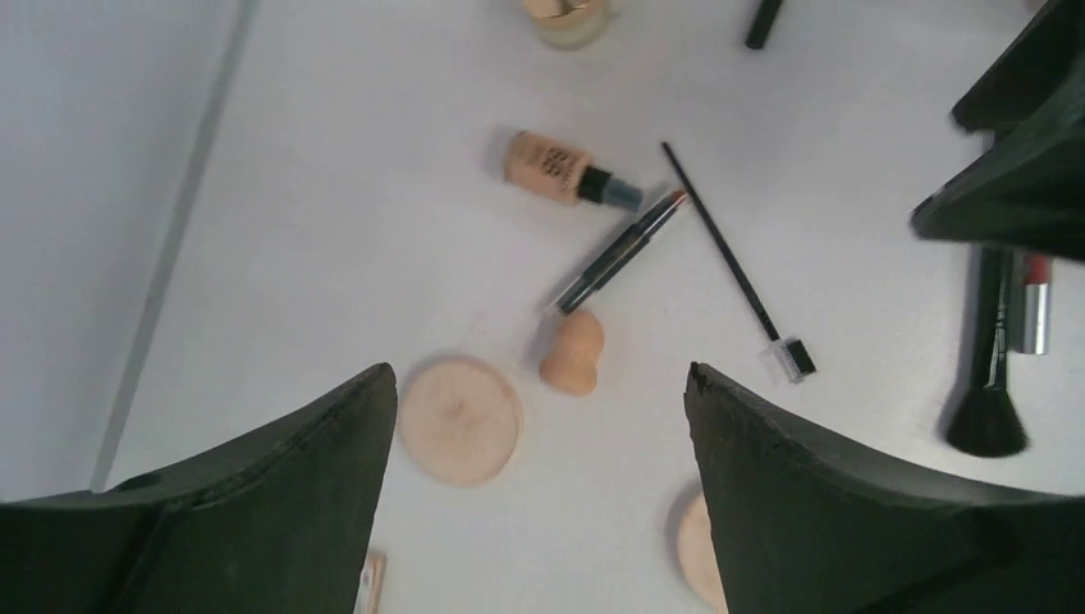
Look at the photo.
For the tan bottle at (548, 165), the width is 3 centimetres.
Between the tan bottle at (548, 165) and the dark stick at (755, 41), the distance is 15 centimetres.
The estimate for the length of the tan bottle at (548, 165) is 9 centimetres.
